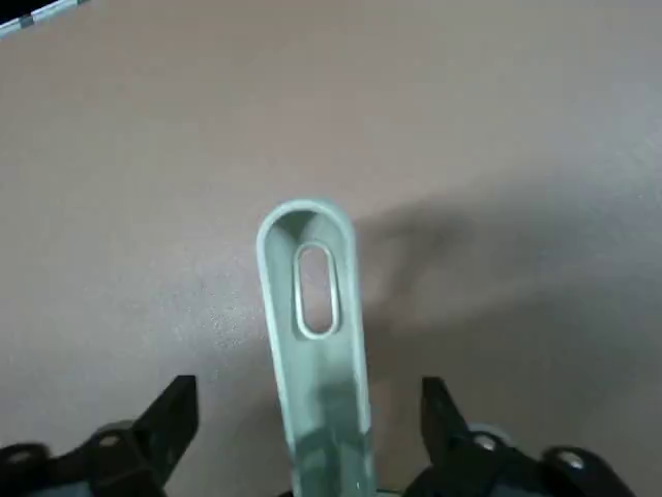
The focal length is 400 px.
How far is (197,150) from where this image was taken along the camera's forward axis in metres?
0.229

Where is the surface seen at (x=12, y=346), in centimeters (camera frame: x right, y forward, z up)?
(-18.8, 23.4, -5.4)

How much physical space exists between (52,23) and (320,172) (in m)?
0.191

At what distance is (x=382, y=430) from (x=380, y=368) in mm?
32

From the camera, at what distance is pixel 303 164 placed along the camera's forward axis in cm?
22.2

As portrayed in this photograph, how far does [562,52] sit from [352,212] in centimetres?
14.0

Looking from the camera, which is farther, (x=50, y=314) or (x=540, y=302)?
(x=50, y=314)

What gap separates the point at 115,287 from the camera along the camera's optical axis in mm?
229

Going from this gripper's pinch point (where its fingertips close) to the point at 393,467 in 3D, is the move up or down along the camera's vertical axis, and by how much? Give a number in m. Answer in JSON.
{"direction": "down", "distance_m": 0.061}

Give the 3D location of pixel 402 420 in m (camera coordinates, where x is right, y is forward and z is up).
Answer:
(0.037, 0.209, -0.087)

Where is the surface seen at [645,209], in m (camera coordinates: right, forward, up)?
(0.159, 0.202, 0.023)

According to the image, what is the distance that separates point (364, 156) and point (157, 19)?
15.0 cm

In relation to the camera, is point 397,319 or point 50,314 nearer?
point 397,319

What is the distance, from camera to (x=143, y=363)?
8.87 inches

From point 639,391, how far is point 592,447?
0.036m

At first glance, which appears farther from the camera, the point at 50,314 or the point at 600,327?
the point at 50,314

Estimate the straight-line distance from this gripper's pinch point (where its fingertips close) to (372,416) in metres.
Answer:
0.071

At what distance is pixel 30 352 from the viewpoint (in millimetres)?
232

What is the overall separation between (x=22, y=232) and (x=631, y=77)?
350mm

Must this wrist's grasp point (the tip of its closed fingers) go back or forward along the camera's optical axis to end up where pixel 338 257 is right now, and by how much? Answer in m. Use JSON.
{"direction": "back", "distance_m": 0.024}

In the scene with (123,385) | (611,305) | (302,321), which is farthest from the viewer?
(123,385)

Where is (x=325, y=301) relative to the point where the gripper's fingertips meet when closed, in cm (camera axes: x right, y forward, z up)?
(0.4, 6.1, 2.5)

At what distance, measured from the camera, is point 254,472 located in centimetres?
21.5

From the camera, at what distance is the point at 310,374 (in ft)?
0.471

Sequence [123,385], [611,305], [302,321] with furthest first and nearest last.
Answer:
[123,385] > [611,305] > [302,321]

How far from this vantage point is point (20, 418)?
231mm

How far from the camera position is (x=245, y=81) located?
22.8 centimetres
